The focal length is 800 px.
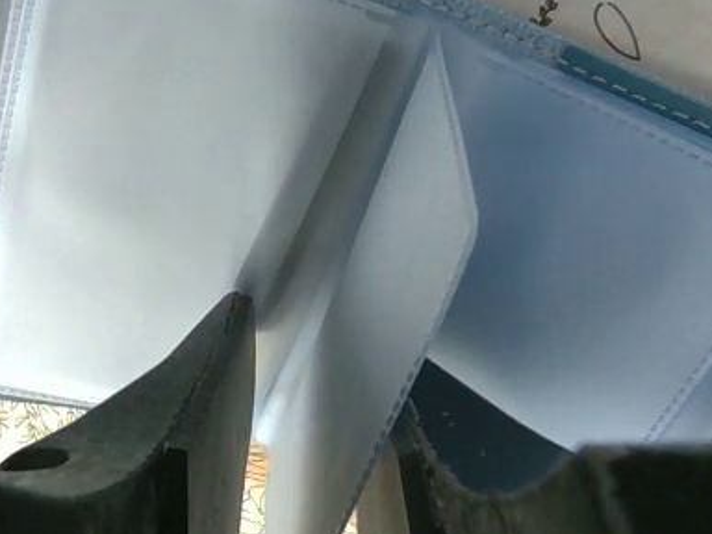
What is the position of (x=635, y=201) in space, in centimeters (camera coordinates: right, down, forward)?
(3.9, -1.0, 11.6)

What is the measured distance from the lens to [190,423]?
86mm

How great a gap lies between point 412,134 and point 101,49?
0.155 feet

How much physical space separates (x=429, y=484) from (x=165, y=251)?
0.082 meters

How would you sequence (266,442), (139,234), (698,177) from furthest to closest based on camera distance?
(266,442) → (139,234) → (698,177)

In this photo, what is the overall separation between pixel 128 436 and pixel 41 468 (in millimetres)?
12

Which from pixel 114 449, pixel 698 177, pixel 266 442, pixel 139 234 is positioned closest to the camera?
pixel 114 449

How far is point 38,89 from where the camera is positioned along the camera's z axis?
116 millimetres

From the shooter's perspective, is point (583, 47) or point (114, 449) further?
point (583, 47)

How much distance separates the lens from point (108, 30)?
0.112 metres

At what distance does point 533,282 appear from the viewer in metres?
0.126

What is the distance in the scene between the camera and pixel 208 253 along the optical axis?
0.139 meters

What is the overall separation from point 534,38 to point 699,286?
43mm

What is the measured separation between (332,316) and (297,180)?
24mm

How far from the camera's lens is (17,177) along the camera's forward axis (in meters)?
0.125

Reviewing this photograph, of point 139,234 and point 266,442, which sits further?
point 266,442

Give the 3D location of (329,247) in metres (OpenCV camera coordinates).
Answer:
(-0.005, -0.003, 0.137)

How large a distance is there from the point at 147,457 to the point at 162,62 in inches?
2.53

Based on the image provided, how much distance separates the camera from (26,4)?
10.8 cm

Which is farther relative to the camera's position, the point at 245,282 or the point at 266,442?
the point at 266,442

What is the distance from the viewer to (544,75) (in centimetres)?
11.4

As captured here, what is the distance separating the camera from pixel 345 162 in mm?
130

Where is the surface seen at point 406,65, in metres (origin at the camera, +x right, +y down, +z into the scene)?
(0.007, -0.030, 0.120)
